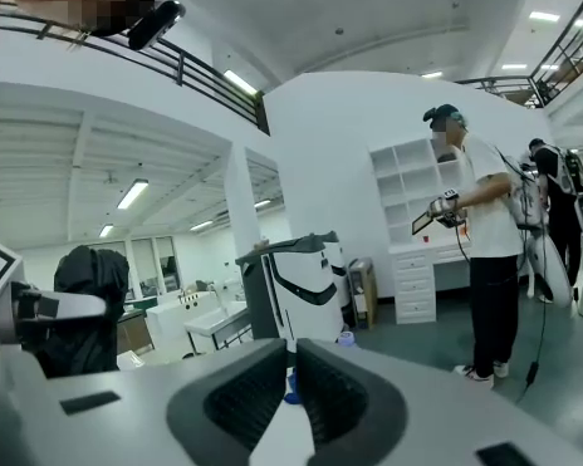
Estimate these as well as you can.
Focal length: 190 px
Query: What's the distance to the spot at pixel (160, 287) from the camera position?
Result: About 5.14m
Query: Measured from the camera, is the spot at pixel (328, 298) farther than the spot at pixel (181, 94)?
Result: No
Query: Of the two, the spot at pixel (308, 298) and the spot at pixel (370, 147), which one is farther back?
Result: The spot at pixel (370, 147)
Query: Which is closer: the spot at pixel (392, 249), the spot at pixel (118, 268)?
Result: The spot at pixel (118, 268)
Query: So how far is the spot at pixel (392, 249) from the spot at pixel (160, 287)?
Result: About 6.35m
